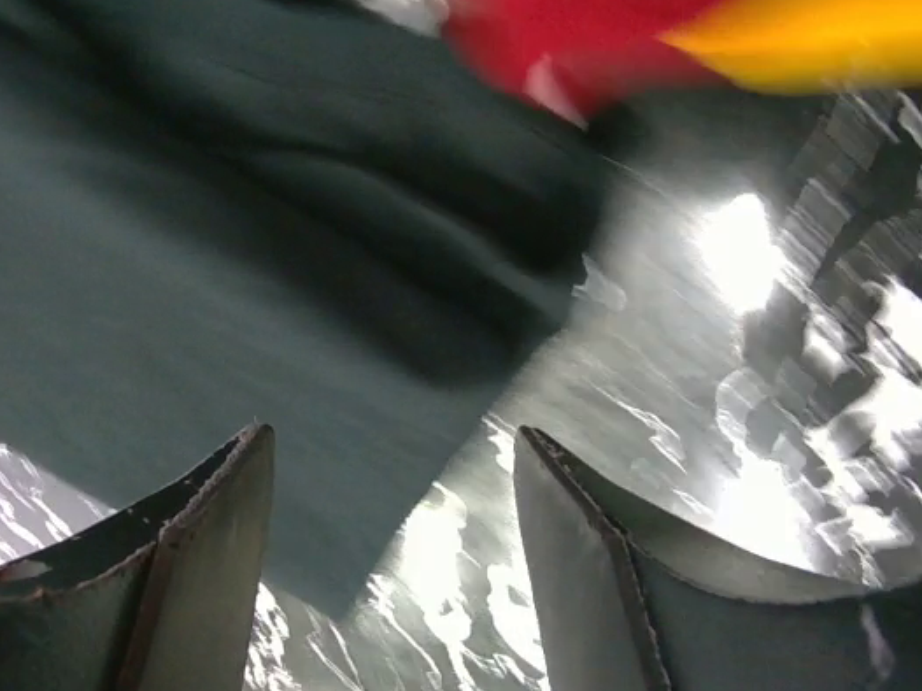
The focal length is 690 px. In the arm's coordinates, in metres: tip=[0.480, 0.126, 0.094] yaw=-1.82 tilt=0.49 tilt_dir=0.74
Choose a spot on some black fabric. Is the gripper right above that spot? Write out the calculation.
Black fabric: pixel (191, 204)
Spot straight below the gripper: (503, 275)
Gap right in the picture: about -0.106 m
Gap up in the picture: about 0.011 m
Picture right, in the arm's axes = (cos(yaw), sin(yaw)) = (cos(-1.82), sin(-1.82)) = (-0.247, -0.969)
Picture up, in the arm's axes = (-sin(yaw), cos(yaw)) = (0.969, -0.247)
Move = gap right * picture right + gap up * picture up = -0.106 * (-0.247, -0.969) + 0.011 * (0.969, -0.247) = (0.037, 0.100) m
Goal = tip + move = (0.480, 0.126) + (0.037, 0.100) = (0.517, 0.226) m
Distance to move = sqrt(0.037^2 + 0.100^2) = 0.107 m
Lined up (within 0.02 m)? 0.107 >= 0.02, so no
